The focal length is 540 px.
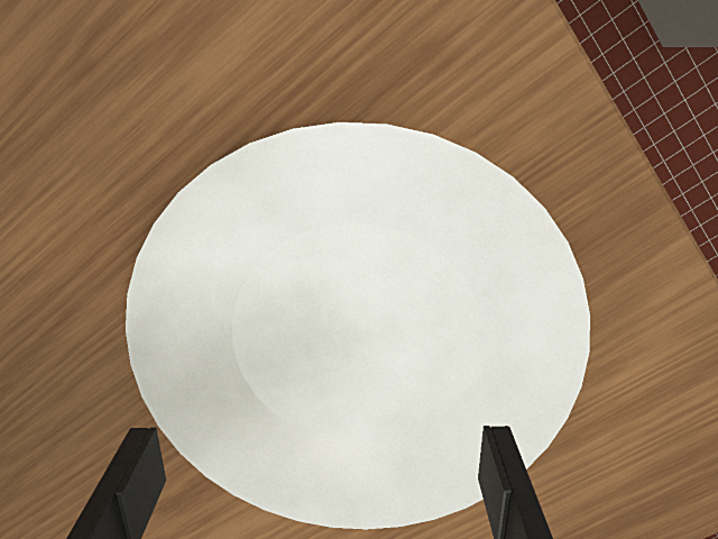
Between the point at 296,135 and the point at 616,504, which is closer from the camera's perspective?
the point at 296,135

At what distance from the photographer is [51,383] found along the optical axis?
0.285m

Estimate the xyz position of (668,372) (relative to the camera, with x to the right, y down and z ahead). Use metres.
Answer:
(0.153, 0.051, 0.269)

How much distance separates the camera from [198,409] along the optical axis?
27.2cm

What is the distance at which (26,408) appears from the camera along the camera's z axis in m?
0.292

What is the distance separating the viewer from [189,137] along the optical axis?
9.19 inches

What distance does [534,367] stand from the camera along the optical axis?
256mm

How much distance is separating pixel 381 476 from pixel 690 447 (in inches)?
6.40

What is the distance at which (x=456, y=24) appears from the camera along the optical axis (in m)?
0.213

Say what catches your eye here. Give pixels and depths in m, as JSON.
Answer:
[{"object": "plate", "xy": [355, 323], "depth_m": 0.260}]

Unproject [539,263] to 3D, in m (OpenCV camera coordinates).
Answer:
(0.077, -0.003, 0.233)

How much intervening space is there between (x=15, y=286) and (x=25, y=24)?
0.121 m

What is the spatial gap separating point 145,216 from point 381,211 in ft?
0.354

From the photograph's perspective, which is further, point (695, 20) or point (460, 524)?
point (695, 20)

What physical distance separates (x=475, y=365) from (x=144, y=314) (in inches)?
6.22

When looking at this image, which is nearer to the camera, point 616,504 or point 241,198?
point 241,198

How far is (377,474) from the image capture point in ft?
0.941

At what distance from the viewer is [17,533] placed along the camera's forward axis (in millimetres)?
328
